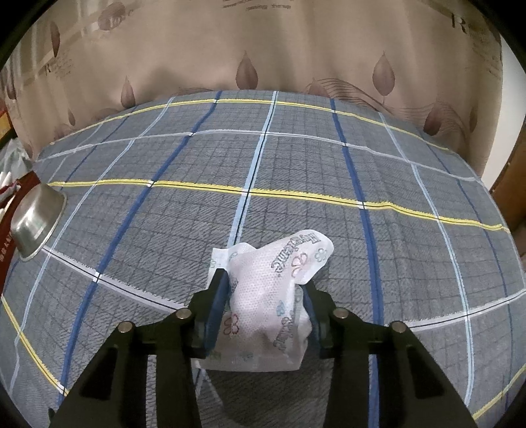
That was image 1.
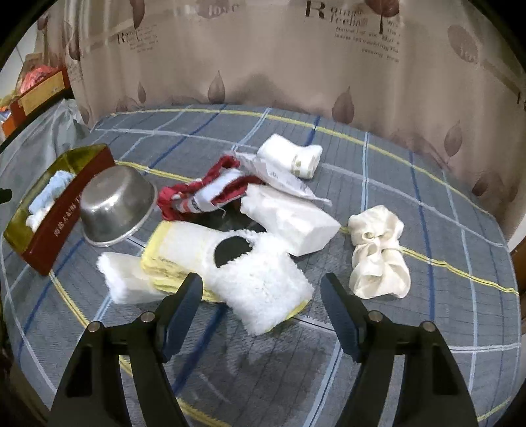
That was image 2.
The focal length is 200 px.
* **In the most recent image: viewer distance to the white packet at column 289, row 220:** 6.1 in.
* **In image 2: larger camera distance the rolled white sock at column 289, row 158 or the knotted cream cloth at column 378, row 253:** The rolled white sock.
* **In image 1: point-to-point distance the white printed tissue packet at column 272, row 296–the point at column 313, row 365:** 1.9 in.
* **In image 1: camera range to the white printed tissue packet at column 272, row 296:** 3.9 in.
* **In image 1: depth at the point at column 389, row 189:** 7.1 in.
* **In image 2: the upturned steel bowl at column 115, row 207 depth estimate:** 7.2 in.
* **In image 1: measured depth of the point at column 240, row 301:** 4.1 in.
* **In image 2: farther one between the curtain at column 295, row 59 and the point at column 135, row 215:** The curtain at column 295, row 59.
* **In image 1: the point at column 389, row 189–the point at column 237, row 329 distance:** 7.6 in.
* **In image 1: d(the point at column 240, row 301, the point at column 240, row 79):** 15.0 in.
